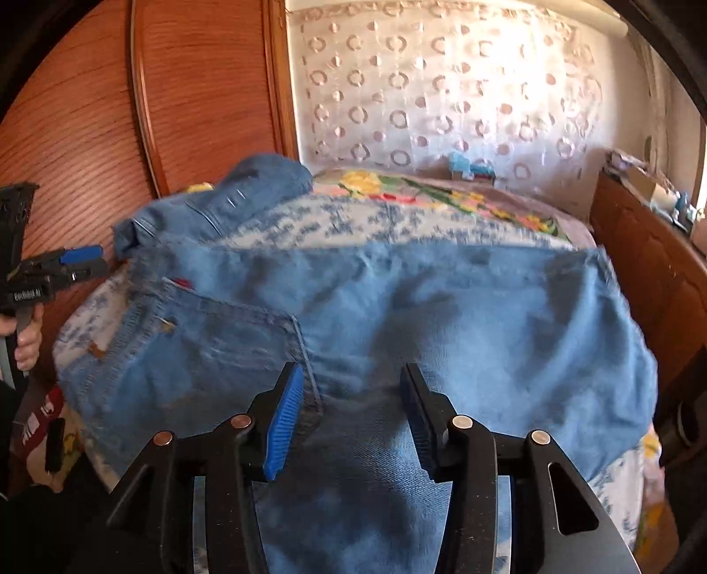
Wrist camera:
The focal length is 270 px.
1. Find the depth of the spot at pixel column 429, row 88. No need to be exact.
It's about 139 cm away.
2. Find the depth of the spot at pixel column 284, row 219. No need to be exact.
It's about 41 cm away.
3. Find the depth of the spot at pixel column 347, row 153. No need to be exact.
It's about 195 cm away.
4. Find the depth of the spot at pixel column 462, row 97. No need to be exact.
It's about 136 cm away.
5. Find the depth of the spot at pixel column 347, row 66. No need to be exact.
It's about 146 cm away.
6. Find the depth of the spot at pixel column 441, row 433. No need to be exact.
It's about 8 cm away.
